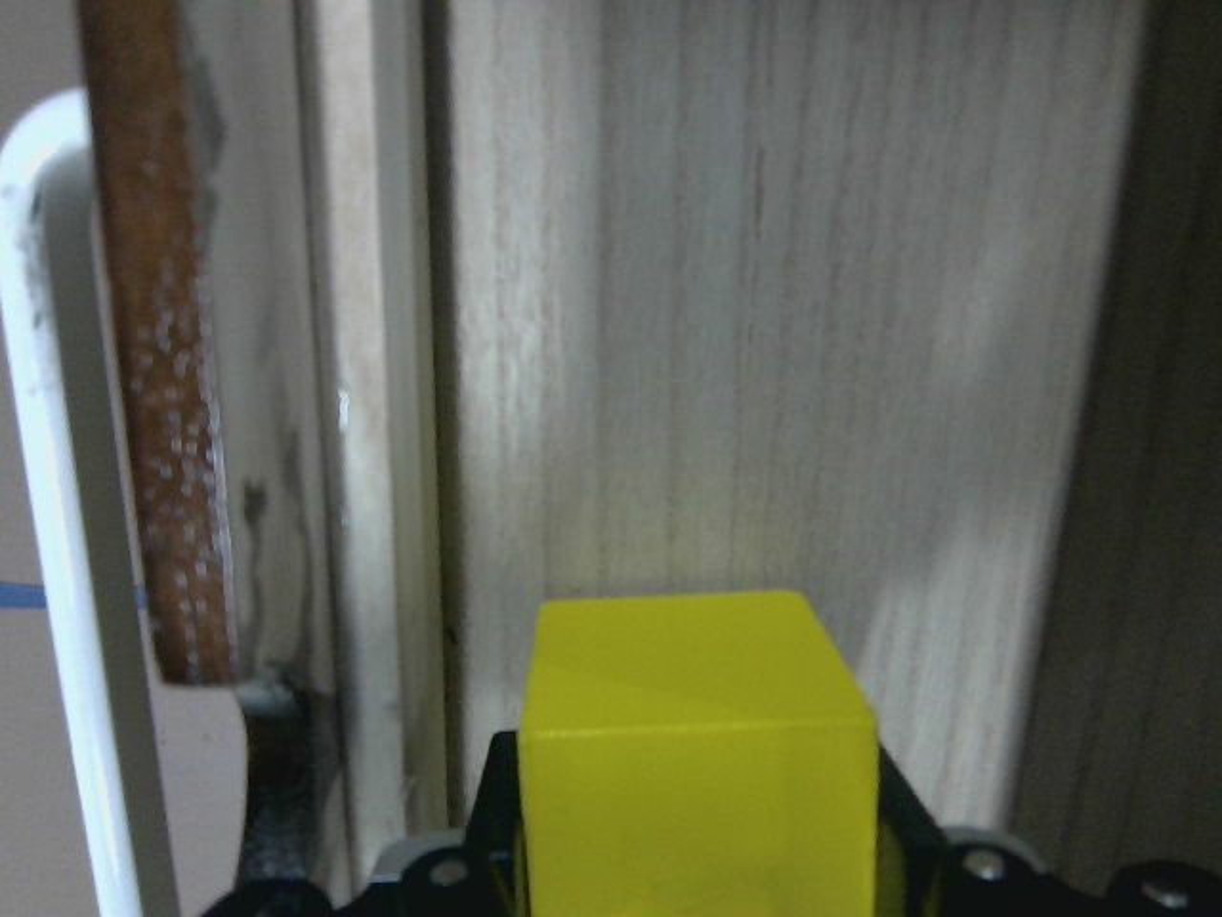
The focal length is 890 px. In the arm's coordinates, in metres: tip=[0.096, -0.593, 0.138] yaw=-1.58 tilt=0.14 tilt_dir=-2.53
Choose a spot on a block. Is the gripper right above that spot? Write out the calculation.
Block: pixel (697, 740)
Going straight down, the gripper lands at: (684, 779)
Offset right in the image ≈ -0.003 m
Offset up in the image ≈ 0.027 m
Image right, in the arm's axes = (cos(yaw), sin(yaw)) = (cos(-1.58), sin(-1.58)) = (-0.009, -1.000)
Image up, in the arm's axes = (-sin(yaw), cos(yaw)) = (1.000, -0.009)
Move = offset right × image right + offset up × image up = -0.003 × (-0.009, -1.000) + 0.027 × (1.000, -0.009) = (0.027, 0.003) m
New position = tip + move = (0.096, -0.593) + (0.027, 0.003) = (0.123, -0.590) m
Length of the move = √(0.027² + 0.003²) = 0.027 m
Lined up (within 0.02 m)? 0.027 ≥ 0.02, so no
